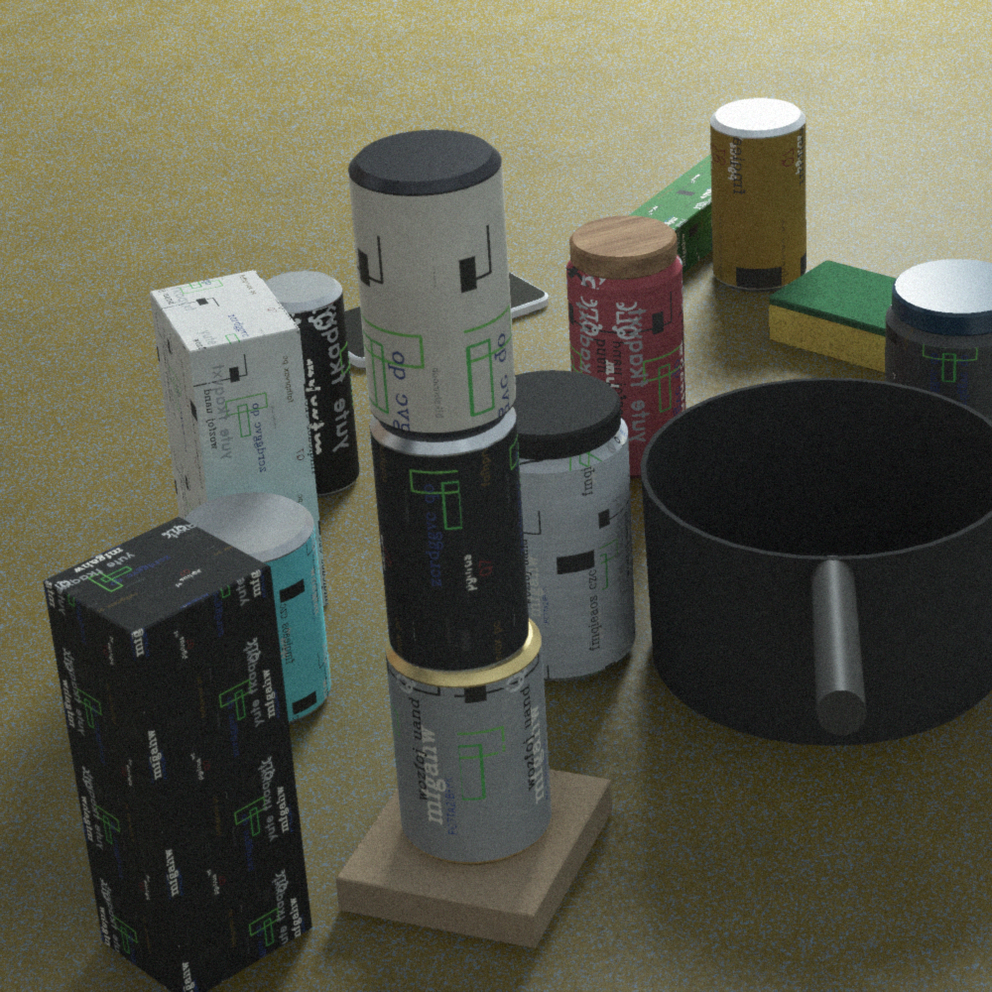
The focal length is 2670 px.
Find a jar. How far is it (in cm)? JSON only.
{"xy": [629, 319], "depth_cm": 159.0}
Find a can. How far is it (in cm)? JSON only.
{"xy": [434, 282], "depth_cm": 113.3}
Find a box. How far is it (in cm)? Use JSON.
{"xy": [182, 753], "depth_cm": 118.3}
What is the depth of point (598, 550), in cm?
141.8
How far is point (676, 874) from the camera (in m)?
1.303
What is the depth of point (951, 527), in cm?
150.2
